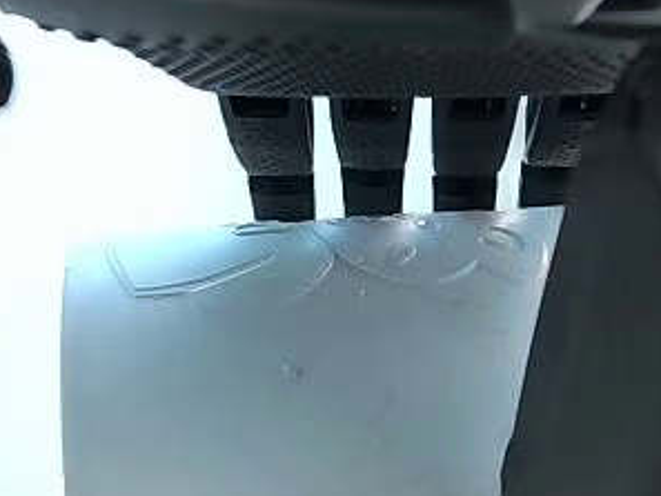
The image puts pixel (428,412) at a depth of 8.8 centimeters.
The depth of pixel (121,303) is 10.0 centimeters.
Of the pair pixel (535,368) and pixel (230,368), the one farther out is pixel (230,368).
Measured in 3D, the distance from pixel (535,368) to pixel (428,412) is 2.5 centimeters.
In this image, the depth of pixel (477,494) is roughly 8.5 centimeters.
